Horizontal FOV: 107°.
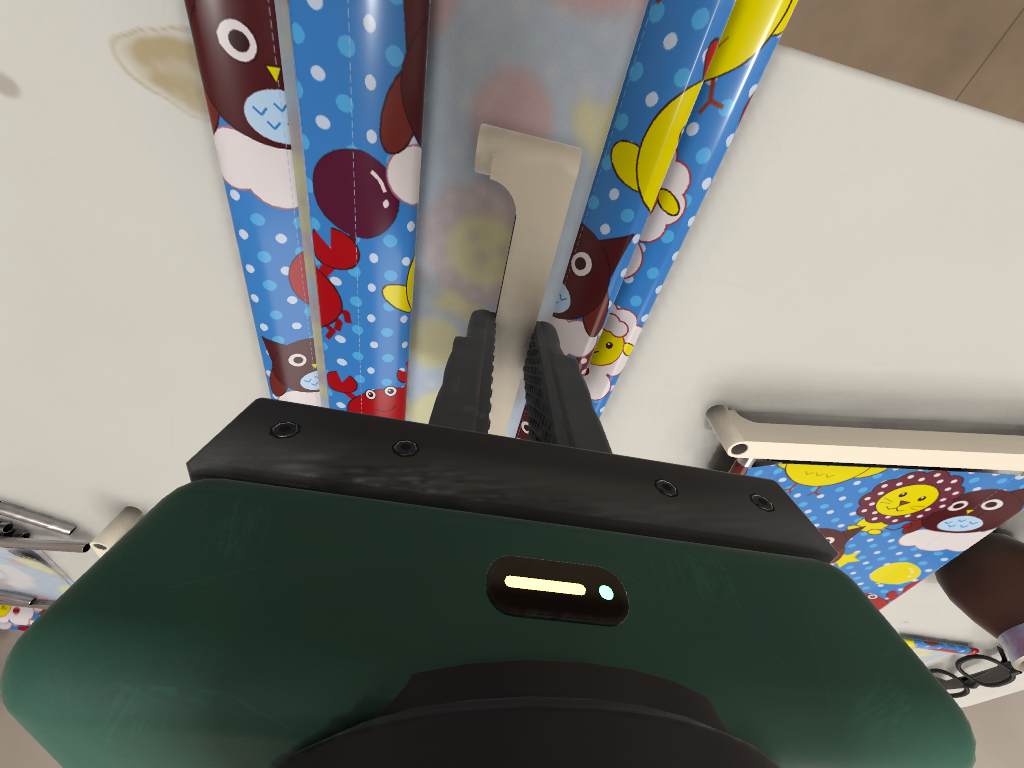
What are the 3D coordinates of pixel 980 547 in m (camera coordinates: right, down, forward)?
(0.414, 0.144, 0.334)

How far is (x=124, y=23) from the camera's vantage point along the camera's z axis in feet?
0.501

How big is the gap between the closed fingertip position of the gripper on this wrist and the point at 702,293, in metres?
0.119

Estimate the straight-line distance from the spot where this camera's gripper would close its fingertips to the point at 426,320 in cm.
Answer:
7.0

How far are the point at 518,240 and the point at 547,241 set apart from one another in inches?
0.44

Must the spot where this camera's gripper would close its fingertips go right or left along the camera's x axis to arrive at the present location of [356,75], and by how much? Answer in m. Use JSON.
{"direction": "left", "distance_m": 0.059}

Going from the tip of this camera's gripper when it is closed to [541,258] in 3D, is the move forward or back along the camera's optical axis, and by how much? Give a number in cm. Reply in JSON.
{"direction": "back", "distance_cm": 3.3}

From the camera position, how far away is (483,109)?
16.7 centimetres

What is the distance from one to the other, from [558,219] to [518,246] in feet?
0.059

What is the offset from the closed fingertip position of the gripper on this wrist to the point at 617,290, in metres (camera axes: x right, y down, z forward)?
(0.057, -0.028, 0.018)

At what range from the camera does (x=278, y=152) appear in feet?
0.573

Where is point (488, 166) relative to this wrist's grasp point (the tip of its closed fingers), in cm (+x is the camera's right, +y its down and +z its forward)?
(-0.7, -5.4, -5.2)

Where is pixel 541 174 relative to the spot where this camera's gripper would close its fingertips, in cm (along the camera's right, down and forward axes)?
(1.1, -5.2, -5.1)

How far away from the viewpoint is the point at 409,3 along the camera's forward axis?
137 millimetres

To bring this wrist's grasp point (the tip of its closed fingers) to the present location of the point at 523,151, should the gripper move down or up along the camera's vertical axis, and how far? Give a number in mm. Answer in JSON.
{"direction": "up", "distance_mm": 58}

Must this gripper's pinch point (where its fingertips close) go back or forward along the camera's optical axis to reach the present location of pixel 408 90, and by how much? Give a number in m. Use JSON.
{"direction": "back", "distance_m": 0.032}

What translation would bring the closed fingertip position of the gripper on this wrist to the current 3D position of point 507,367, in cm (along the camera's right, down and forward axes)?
(-0.1, 1.4, -0.1)

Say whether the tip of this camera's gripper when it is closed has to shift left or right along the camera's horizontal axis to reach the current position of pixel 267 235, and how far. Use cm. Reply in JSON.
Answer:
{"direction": "left", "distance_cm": 12.4}

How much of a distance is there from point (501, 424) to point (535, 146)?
0.130 m

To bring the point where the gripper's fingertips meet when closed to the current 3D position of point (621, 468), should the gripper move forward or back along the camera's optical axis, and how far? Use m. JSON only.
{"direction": "back", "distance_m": 0.108}
